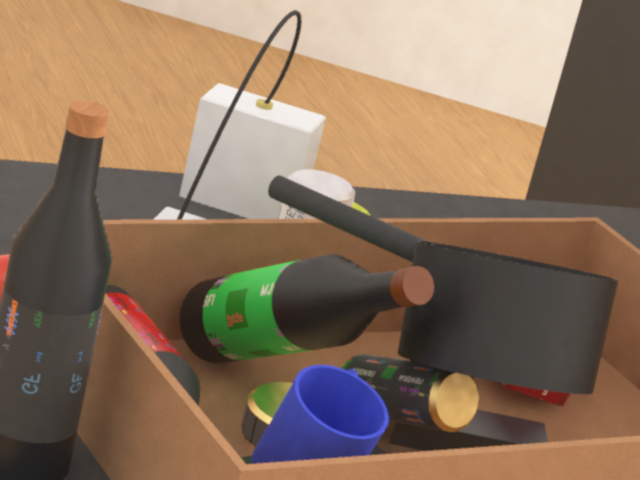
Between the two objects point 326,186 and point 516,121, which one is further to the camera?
point 516,121

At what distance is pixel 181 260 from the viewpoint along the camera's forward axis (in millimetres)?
1838

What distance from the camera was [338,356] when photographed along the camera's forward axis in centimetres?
191.9

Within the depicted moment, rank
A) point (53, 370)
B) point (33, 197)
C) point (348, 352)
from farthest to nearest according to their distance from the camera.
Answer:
point (33, 197), point (348, 352), point (53, 370)

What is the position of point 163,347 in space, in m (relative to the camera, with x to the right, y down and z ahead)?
(-0.128, 0.088, 1.707)

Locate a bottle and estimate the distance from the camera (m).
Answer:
(293, 307), 1.686 m

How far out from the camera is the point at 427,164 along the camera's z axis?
4.385m

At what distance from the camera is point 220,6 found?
191.90 inches

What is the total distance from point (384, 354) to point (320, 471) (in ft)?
1.528

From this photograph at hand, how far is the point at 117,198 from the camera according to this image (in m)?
2.146

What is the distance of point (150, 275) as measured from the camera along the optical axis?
1830mm

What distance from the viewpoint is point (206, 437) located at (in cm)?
149.5

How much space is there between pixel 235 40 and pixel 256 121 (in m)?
2.745

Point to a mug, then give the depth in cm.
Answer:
(334, 408), 162.7 cm

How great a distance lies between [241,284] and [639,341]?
1.460 ft

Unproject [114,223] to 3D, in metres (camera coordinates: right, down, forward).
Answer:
(-0.177, -0.014, 1.788)

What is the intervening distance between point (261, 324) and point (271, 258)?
0.165 meters

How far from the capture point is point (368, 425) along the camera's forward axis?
5.277ft

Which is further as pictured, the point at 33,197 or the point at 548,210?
the point at 548,210
